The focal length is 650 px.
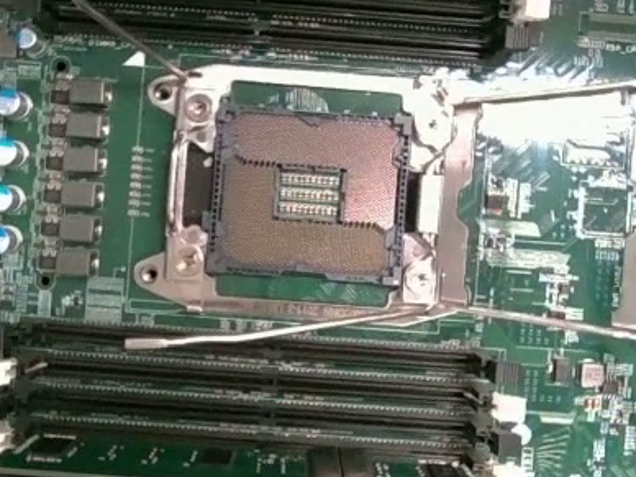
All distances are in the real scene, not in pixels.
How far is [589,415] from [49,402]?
0.547 feet

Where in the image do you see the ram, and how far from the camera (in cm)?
(177,454), 18.7 cm

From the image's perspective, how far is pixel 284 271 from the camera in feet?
0.65

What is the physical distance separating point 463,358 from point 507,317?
2.8 cm

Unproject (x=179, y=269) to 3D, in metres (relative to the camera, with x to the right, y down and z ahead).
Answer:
(-0.042, 0.009, 0.194)

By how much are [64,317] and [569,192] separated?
0.531ft

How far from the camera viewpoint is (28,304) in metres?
0.20

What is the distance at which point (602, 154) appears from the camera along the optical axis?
205mm

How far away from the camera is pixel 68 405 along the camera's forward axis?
0.19 m

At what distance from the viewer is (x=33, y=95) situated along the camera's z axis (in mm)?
195

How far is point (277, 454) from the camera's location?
195 millimetres

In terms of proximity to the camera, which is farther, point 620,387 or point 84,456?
point 620,387

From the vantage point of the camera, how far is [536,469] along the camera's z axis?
0.20 metres

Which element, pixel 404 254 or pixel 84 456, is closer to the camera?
pixel 84 456

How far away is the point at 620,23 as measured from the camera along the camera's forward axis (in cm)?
20.5

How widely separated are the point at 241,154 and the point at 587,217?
0.11 metres

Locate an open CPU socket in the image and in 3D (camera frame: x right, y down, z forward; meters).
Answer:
(300,189), at (-0.005, -0.015, 0.199)

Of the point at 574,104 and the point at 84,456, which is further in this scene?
the point at 574,104

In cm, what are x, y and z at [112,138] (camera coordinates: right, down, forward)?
(-6.4, -3.1, 19.7)
